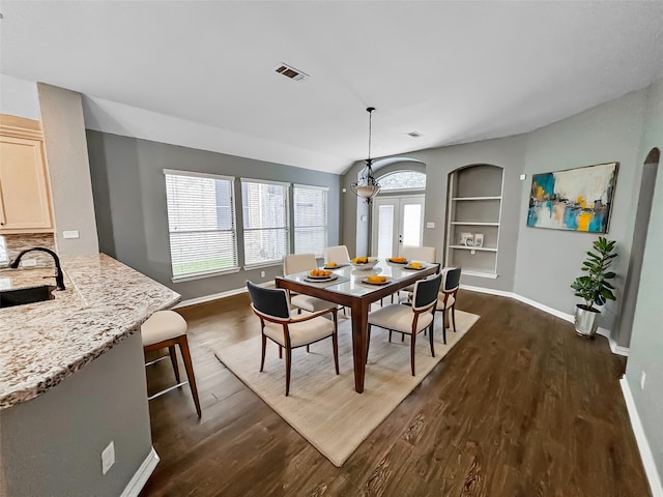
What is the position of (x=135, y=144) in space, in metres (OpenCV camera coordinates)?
(-2.71, -1.43, 3.64)

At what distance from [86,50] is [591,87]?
474 centimetres

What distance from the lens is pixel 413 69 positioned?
2.47m

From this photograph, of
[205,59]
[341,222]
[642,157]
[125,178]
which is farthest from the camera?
[341,222]

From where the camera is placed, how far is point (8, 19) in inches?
70.4

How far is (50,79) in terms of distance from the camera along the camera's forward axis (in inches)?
100

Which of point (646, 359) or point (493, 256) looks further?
point (493, 256)

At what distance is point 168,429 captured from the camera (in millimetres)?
1809

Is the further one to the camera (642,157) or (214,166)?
(214,166)

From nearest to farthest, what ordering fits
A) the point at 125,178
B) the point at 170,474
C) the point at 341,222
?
the point at 170,474 → the point at 125,178 → the point at 341,222

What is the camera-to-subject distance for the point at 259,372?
2463mm

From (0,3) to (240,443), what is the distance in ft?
10.5

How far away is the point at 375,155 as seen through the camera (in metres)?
5.94

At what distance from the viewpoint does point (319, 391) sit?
220 cm

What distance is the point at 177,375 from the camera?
7.54 feet

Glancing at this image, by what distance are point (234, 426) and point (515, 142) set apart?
5.43 metres

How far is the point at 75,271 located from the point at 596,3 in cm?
416

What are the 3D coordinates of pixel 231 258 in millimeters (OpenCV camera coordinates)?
(-1827, 180, 4828)

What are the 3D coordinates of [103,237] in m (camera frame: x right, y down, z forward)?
(-3.02, -0.14, 3.50)

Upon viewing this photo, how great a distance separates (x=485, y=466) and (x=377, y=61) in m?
3.10

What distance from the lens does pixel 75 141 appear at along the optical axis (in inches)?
112

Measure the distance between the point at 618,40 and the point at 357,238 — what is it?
517cm

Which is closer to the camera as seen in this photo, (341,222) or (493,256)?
(493,256)
